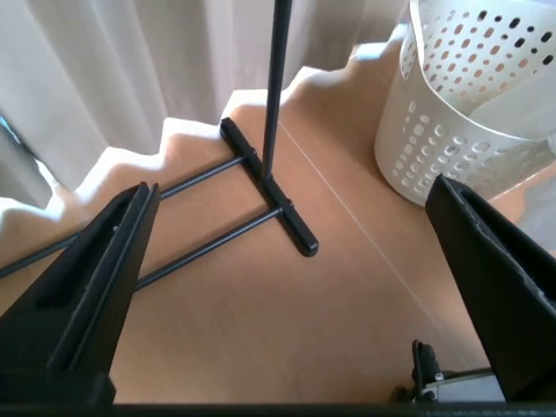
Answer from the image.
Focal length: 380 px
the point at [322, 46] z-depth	1019 millimetres
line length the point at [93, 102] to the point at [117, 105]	47 millimetres
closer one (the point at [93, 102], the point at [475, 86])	The point at [93, 102]
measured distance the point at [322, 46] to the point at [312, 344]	753 millimetres
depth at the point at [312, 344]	773 millimetres
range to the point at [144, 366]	729 millimetres
